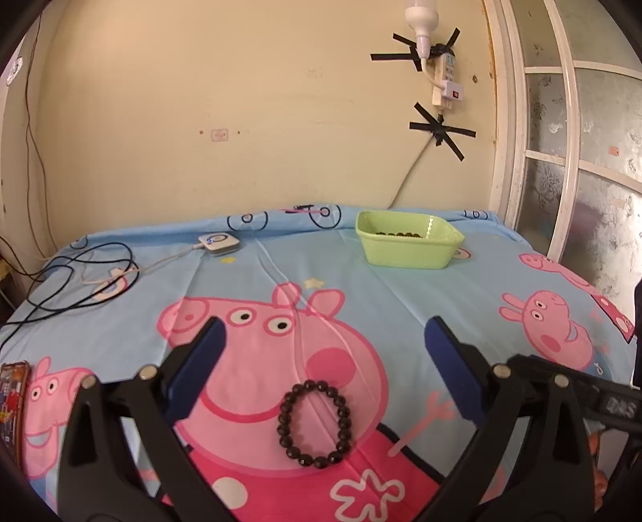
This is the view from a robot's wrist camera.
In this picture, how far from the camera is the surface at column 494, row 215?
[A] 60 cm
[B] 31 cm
[A]
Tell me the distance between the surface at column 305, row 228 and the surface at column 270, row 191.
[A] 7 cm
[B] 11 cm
[B]
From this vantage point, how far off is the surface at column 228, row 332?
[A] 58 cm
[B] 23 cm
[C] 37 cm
[B]
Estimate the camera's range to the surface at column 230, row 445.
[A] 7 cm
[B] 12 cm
[B]
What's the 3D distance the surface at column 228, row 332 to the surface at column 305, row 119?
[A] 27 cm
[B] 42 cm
[B]
